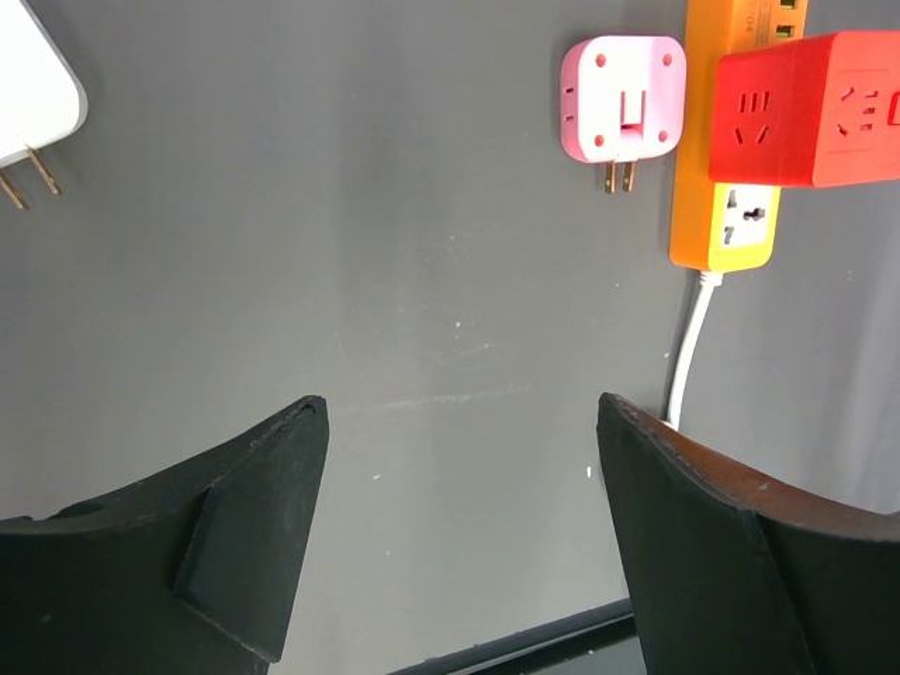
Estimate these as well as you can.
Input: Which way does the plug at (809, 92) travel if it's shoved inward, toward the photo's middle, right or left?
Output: left
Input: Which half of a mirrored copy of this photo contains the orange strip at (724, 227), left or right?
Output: left
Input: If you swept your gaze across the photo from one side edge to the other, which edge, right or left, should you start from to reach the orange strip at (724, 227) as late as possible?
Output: left
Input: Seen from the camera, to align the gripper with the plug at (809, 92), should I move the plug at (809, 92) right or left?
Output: left
